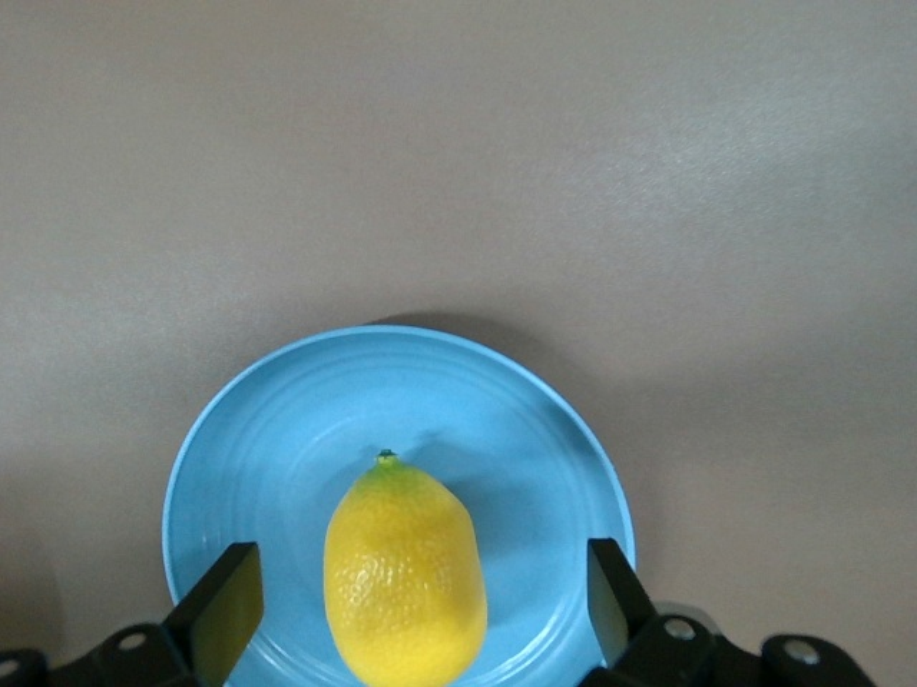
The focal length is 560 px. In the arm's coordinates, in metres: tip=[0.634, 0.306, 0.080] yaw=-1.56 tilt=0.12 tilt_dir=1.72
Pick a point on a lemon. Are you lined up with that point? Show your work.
Lemon: pixel (404, 571)
Going straight down, the gripper lands at: (448, 481)
Offset right in the image ≈ -0.011 m
Offset up in the image ≈ -0.021 m
Image right, in the arm's axes = (cos(yaw), sin(yaw)) = (cos(-1.56), sin(-1.56)) = (0.011, -1.000)
Image up, in the arm's axes = (-sin(yaw), cos(yaw)) = (1.000, 0.011)
Move = offset right × image right + offset up × image up = -0.011 × (0.011, -1.000) + (-0.021) × (1.000, 0.011) = (-0.021, 0.011) m
Goal = tip + move = (0.634, 0.306) + (-0.021, 0.011) = (0.613, 0.317) m
Length of the move = √((-0.021)² + 0.011²) = 0.024 m
Lined up (within 0.02 m)? 0.024 ≥ 0.02, so no
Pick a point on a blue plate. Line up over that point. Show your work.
Blue plate: pixel (272, 444)
Going straight down, the gripper lands at: (448, 481)
Offset right in the image ≈ -0.079 m
Offset up in the image ≈ 0.007 m
Image right, in the arm's axes = (cos(yaw), sin(yaw)) = (cos(-1.56), sin(-1.56)) = (0.011, -1.000)
Image up, in the arm's axes = (-sin(yaw), cos(yaw)) = (1.000, 0.011)
Move = offset right × image right + offset up × image up = -0.079 × (0.011, -1.000) + 0.007 × (1.000, 0.011) = (0.006, 0.079) m
Goal = tip + move = (0.634, 0.306) + (0.006, 0.079) = (0.640, 0.385) m
Length of the move = √(0.006² + 0.079²) = 0.079 m
Lined up already (within 0.02 m)? 0.079 ≥ 0.02, so no
